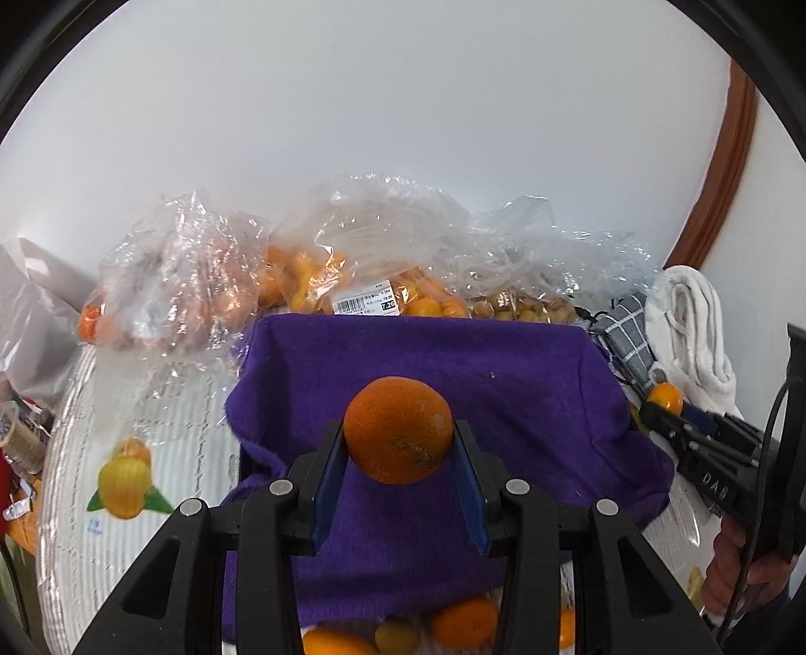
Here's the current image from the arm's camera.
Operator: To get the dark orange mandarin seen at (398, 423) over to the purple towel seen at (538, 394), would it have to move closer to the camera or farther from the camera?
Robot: farther
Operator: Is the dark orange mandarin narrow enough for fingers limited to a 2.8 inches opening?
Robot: yep
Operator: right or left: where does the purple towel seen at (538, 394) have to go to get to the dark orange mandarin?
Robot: left
